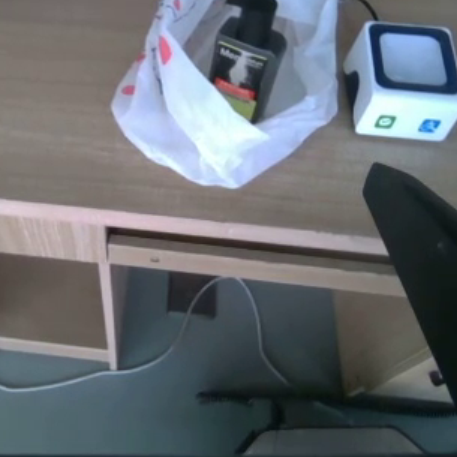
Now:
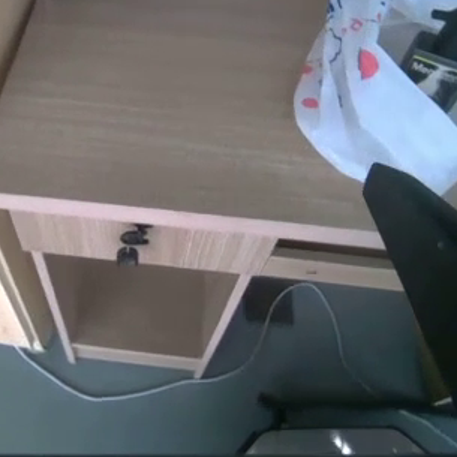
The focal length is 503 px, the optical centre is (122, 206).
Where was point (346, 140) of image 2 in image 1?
[159, 126]
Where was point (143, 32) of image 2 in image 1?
out of view
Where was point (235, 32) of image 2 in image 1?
[91, 22]
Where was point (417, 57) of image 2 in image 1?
[222, 43]
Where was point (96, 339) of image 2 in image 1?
[10, 331]
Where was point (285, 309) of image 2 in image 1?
[208, 301]
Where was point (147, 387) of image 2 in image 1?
[63, 378]
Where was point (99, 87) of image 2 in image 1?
out of view
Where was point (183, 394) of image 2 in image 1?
[98, 385]
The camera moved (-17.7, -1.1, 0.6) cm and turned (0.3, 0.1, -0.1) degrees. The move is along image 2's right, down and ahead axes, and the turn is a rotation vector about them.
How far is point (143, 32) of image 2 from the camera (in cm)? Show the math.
Same point in image 1: out of view, so can't triangulate
Depth by eye ~ 60.5 cm
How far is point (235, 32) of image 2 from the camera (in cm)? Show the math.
Same point in image 1: (91, 22)
Lens distortion: small
Without the rotation = (91, 22) rotated by (-0.3, -0.1, 0.1) degrees = (90, 25)
Parallax in x = 90 - 235 = -145 px
Pixels from centre = 90 - 122 = -32 px
Depth = (focal length * move right - pixels from centre * move ahead) / parallax = (503 * (-17.7) - (-32) * 0.6) / (-145) = (-8903.1 - (-19.2)) / (-145) = -8883.9 / (-145) = 61.3 cm
